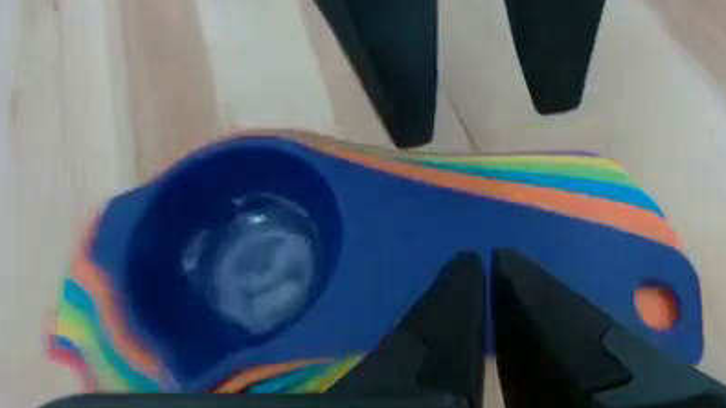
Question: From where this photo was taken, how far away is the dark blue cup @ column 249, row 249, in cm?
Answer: About 14.4 cm from the camera.

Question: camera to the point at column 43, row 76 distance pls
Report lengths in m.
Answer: Estimated at 0.276 m.

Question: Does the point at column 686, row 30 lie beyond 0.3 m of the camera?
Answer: No

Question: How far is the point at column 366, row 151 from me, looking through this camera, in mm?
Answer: The camera is 140 mm from the point at column 366, row 151.

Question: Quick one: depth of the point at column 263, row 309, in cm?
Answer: It's about 13.6 cm away.

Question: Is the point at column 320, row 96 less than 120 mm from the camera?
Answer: No

